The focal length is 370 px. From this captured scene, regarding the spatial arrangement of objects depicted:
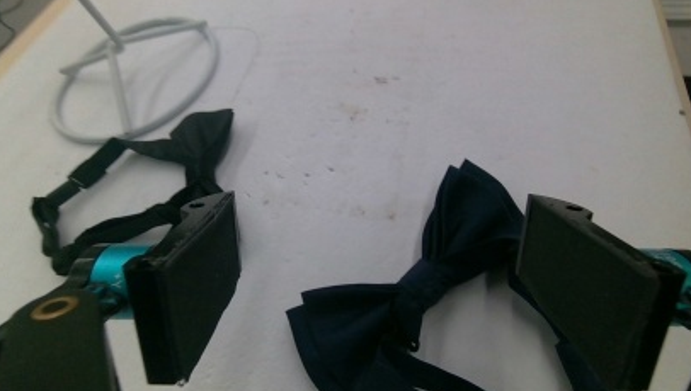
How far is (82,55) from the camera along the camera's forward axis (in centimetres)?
31.7

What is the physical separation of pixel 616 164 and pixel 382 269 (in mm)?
128

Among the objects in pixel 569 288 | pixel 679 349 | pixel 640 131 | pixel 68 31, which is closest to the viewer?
pixel 569 288

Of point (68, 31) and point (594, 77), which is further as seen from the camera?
point (68, 31)

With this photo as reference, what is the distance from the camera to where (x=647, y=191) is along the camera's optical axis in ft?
0.570

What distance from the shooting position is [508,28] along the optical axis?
0.246 meters

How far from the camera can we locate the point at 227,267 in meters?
0.096

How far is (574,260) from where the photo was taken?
0.081 m

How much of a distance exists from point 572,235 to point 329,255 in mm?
121

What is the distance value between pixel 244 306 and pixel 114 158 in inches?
5.52

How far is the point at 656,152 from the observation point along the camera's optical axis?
0.183 meters

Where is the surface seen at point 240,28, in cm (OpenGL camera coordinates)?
(-8.5, 13.6, -29.7)

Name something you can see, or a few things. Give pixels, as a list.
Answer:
- bow tie [399,318]

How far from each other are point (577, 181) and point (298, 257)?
0.144 meters

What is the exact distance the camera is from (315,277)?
0.180 metres

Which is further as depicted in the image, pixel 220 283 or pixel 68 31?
pixel 68 31

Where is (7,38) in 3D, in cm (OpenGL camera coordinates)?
(-156.1, 72.8, -168.5)

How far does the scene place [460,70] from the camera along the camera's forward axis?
0.233 meters
